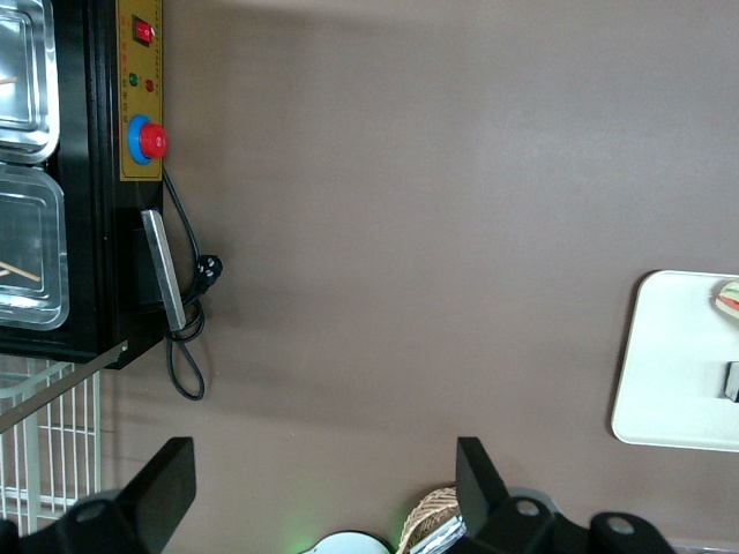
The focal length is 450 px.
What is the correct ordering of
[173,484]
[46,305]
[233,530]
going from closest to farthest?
[173,484] → [46,305] → [233,530]

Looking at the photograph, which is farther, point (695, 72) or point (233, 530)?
point (233, 530)

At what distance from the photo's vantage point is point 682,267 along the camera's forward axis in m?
0.585

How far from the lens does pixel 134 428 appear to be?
0.690m

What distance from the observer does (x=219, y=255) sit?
621mm

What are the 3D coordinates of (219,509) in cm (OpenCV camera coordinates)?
(-24.1, 35.7, 70.2)

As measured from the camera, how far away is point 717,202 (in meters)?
0.567

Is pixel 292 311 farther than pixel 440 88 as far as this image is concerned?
Yes

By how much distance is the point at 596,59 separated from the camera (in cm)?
54.0

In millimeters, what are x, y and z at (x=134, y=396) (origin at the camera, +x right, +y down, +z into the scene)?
(-363, 173, 680)

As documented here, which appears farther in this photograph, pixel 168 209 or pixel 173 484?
pixel 168 209

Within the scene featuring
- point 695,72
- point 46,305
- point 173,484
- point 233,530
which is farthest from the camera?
point 233,530

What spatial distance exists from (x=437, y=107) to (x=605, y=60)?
0.209 m

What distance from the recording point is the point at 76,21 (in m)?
0.434

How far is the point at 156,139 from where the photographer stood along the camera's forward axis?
1.719ft

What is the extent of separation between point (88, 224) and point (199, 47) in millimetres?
266

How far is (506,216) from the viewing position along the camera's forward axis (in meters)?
0.585

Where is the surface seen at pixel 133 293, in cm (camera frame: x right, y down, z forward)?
(-28.5, 1.3, 53.1)

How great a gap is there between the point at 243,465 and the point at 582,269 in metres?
0.572

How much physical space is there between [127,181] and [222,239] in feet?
0.459

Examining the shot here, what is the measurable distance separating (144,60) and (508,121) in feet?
1.453

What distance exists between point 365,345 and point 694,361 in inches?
17.78

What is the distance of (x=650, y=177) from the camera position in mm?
565
